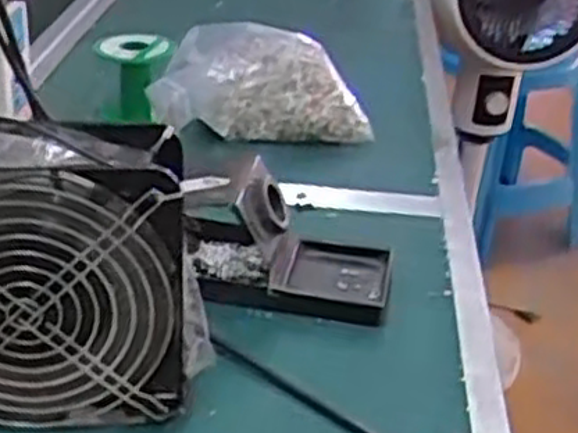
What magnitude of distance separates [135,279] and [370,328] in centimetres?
17.9

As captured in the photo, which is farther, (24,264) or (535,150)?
(535,150)

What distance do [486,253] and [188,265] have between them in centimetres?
145.2

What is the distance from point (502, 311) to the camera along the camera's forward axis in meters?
1.903

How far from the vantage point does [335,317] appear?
57.1cm

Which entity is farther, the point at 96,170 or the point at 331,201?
the point at 331,201

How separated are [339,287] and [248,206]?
8.2 cm

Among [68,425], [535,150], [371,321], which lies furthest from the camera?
[535,150]

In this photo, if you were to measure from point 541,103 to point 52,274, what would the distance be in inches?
74.08

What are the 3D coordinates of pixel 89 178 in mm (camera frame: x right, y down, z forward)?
(-89, -17, 410)

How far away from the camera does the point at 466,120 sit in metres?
1.583

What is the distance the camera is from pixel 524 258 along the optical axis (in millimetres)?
1983

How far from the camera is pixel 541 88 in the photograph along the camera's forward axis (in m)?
2.105

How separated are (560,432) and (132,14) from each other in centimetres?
99.9

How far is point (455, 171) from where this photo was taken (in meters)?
0.762

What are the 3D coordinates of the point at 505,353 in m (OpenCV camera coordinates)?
(0.409, 0.259, 1.812)

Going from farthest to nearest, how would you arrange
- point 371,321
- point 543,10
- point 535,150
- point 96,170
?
point 535,150 > point 543,10 > point 371,321 > point 96,170

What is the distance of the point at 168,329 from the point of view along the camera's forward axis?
454 mm

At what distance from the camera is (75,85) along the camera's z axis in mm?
799

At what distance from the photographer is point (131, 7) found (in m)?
1.260

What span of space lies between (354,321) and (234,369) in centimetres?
9.0

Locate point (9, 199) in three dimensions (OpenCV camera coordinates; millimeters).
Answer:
(-125, -8, 408)

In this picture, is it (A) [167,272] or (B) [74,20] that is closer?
(A) [167,272]
